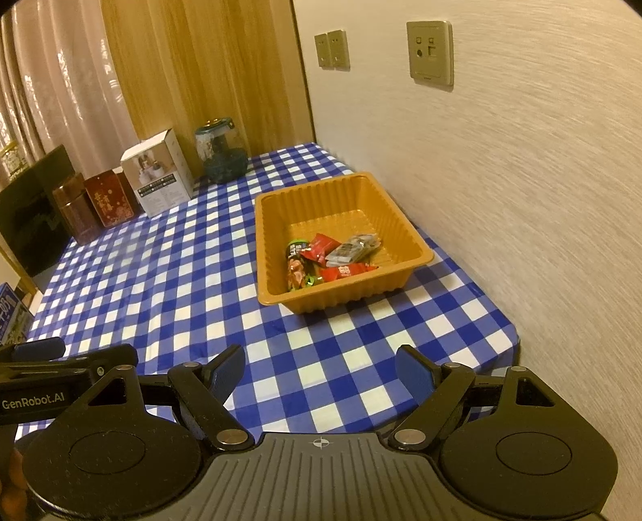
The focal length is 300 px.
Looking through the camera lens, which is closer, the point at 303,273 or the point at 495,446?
the point at 495,446

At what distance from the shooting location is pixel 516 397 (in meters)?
0.06

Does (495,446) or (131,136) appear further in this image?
(131,136)

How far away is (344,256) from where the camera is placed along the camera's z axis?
42.7cm

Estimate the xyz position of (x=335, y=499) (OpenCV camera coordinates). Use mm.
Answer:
(3, 40, 39)

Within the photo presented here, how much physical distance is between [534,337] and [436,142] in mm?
285

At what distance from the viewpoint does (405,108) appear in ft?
1.35

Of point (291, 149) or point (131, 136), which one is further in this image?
point (131, 136)

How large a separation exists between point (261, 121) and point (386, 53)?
51.3 centimetres

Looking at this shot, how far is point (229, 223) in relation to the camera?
1.995 feet

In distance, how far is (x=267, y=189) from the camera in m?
0.69

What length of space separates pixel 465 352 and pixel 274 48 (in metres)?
0.85

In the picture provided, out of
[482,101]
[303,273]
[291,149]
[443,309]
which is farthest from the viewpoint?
[291,149]

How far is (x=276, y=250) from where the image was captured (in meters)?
0.46

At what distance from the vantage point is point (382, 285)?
37.3cm

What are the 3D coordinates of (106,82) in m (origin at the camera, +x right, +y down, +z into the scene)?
(-1.138, -0.974, 1.106)

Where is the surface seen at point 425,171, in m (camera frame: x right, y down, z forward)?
(0.158, -0.135, 0.427)

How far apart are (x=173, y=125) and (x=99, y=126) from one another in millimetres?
1024

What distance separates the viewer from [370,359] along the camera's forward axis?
328mm

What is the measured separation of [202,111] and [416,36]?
2.085ft

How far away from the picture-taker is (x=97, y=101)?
45.01 inches

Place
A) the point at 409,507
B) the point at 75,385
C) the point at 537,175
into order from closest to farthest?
1. the point at 409,507
2. the point at 75,385
3. the point at 537,175

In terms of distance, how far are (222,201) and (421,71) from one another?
528 millimetres
